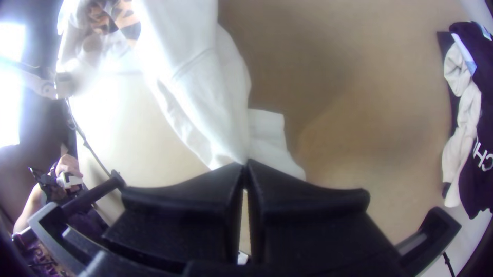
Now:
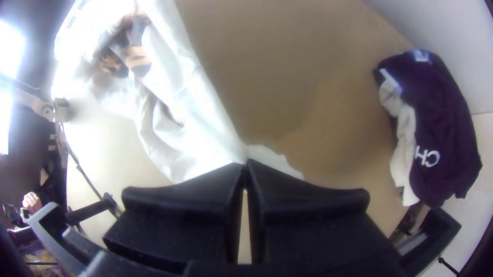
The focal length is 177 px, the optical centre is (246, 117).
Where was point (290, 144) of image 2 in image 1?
[343, 116]
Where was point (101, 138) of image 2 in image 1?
[102, 109]
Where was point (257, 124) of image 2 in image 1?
[299, 84]
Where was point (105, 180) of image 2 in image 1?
[110, 156]
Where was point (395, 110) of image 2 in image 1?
[458, 88]
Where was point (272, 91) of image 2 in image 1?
[320, 37]
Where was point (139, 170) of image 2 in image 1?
[144, 144]
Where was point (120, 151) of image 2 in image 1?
[123, 122]
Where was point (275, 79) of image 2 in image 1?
[323, 22]
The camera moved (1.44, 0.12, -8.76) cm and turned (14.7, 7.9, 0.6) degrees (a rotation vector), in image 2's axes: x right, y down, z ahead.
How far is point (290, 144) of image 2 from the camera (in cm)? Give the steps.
Same point in image 1: (343, 116)
Lens distortion: too large to triangulate
Depth by eye ≈ 27.4 cm
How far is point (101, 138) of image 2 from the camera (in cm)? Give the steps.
Same point in image 1: (102, 109)
Lens distortion: too large to triangulate
Depth by eye ≈ 31.9 cm
